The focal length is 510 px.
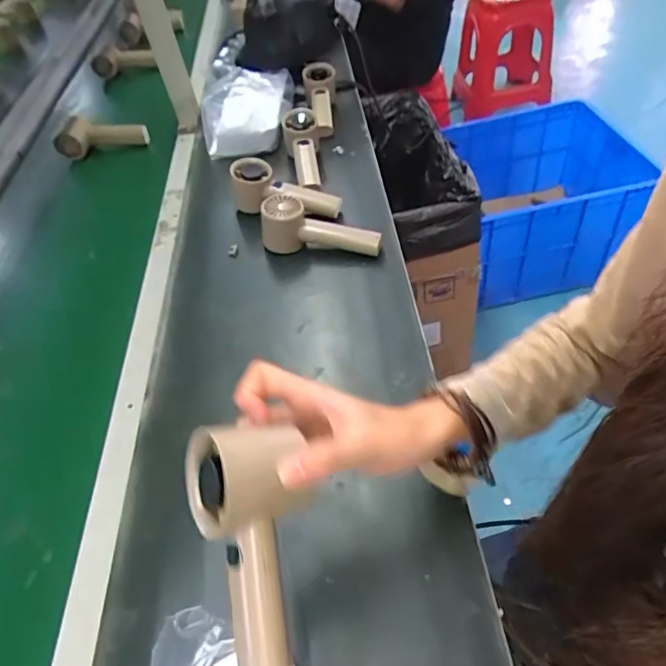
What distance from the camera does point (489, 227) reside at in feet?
4.25

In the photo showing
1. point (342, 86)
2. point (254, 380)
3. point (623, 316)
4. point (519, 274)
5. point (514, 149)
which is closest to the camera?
point (254, 380)

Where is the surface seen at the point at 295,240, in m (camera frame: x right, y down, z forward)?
(-0.049, -0.121, 0.667)

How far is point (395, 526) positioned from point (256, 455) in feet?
0.89

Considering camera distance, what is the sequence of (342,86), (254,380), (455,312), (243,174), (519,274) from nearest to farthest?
(254,380) → (243,174) → (342,86) → (455,312) → (519,274)

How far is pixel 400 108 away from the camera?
1205mm

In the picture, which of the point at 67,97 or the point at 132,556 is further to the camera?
the point at 67,97

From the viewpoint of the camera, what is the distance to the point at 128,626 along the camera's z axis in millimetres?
401

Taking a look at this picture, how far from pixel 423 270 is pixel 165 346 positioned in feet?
1.96

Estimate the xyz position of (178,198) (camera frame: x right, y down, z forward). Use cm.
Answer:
(-23.4, -20.4, 77.7)

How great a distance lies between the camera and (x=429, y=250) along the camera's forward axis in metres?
0.97

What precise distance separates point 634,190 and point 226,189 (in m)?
1.02

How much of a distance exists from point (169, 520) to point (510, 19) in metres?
2.22

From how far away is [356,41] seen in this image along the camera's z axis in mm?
995

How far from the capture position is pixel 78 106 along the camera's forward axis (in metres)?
1.11

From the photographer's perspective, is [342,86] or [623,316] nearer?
[623,316]

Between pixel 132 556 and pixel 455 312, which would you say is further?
pixel 455 312

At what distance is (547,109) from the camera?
158.4cm

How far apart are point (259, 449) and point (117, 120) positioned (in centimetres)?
115.1

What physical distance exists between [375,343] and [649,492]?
1.165 ft

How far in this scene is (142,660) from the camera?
389mm

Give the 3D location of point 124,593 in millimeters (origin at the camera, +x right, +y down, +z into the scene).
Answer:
(-168, 210, 413)

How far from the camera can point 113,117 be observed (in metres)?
1.17
